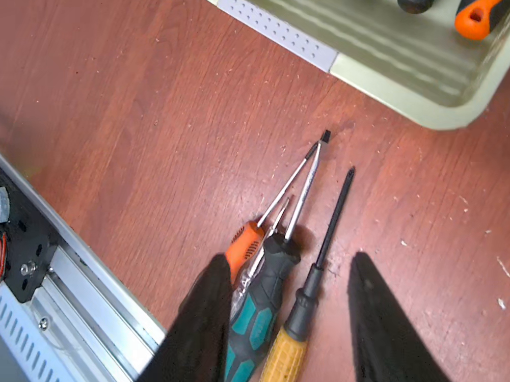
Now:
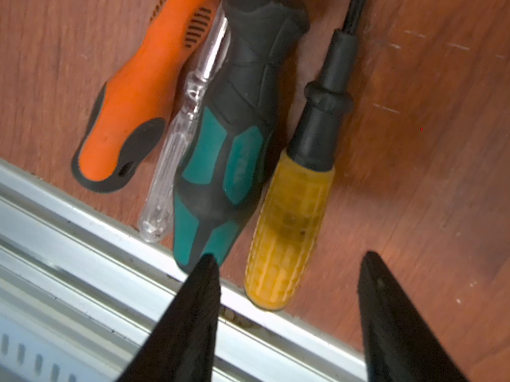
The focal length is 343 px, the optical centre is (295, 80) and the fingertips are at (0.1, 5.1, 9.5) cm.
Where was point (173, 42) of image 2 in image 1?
[240, 255]
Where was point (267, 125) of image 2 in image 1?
[274, 309]
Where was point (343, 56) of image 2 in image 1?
[314, 278]
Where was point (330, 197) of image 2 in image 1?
[306, 360]
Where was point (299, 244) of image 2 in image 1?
out of view
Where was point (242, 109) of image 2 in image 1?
[264, 297]
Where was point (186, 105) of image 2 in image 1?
[239, 287]
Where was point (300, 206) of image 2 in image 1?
[286, 358]
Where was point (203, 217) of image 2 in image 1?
[238, 354]
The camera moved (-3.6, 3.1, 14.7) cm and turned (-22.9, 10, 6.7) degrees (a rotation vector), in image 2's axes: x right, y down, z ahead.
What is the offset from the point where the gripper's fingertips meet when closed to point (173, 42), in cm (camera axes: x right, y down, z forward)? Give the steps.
In image 1: (240, 255)
Lens distortion: small, but non-square pixels can throw off triangulation
Depth ≈ 11.4 cm
Right of the camera = (x - centre x) · depth / focal length = (173 - 295) · 11.4 / 343 = -4.1 cm
Down from the camera = (y - centre y) · depth / focal length = (42 - 80) · 11.4 / 343 = -1.3 cm
Offset = (right, down, depth) - fingertips = (-4.1, -1.3, 11.4) - (0.1, 5.1, 9.5) = (-4.2, -6.4, 1.9) cm
Between the fingers? no
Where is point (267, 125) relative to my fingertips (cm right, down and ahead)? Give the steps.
In image 1: (274, 309)
Lens distortion: small
Corrected for the turn = (274, 309) rotated by (22.9, -10, -6.7) degrees = (236, 152)
Disparity in x = 236 - 267 = -31 px
Pixels from centre = 236 - 295 = -59 px
Depth = (focal length · move right - pixels from centre · move ahead) / disparity = (343 · (-3.6) - (-59) · 14.7) / (-31) = (-1234.8 - (-867.3)) / (-31) = -367.5 / (-31) = 11.9 cm
Right of the camera = (x - centre x) · depth / focal length = (267 - 295) · 11.9 / 343 = -1.0 cm
Down from the camera = (y - centre y) · depth / focal length = (125 - 80) · 11.9 / 343 = 1.6 cm
Offset = (right, down, depth) - fingertips = (-1.0, 1.6, 11.9) - (0.1, 5.1, 9.5) = (-1.1, -3.5, 2.4) cm
Between the fingers? no
